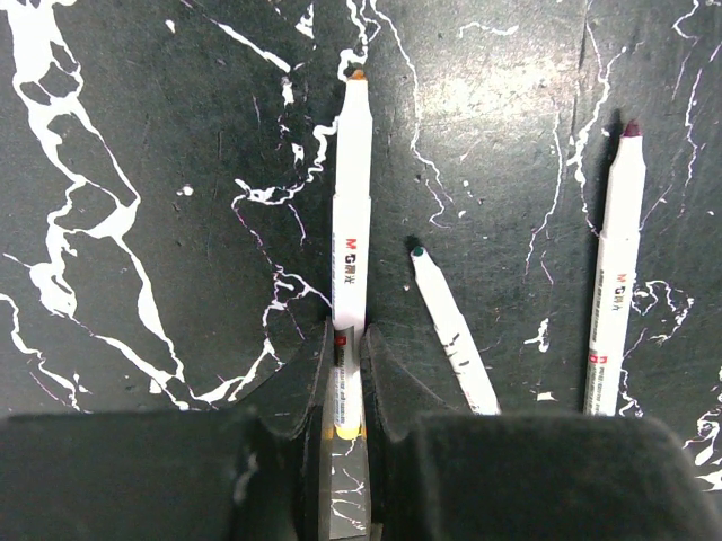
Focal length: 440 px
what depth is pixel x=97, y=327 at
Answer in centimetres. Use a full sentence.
The range from the camera to pixel x=97, y=327 is 14.4 cm.

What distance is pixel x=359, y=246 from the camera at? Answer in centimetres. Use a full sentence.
The z-distance from the camera to pixel x=359, y=246 is 12.3 cm.

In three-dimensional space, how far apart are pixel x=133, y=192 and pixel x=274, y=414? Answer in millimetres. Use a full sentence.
Going straight from pixel x=133, y=192 to pixel x=274, y=414 covers 77 mm.

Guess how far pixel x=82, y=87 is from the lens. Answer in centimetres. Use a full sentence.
Looking through the camera, pixel x=82, y=87 is about 10.1 cm away.

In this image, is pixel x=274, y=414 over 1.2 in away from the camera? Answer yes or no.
yes

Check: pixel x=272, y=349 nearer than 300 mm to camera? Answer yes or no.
yes

